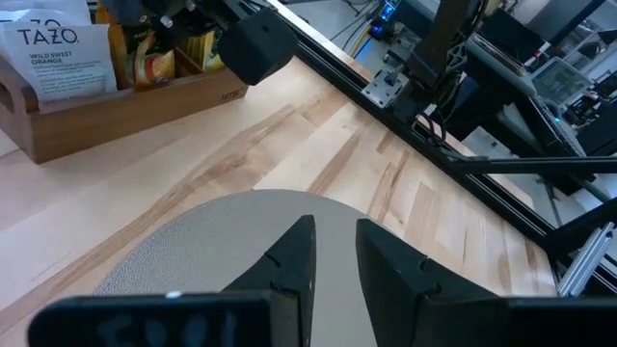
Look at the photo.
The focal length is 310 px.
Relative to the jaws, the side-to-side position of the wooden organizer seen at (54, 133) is 20.2 cm to the left.
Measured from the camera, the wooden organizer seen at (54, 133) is 23.0 cm away.
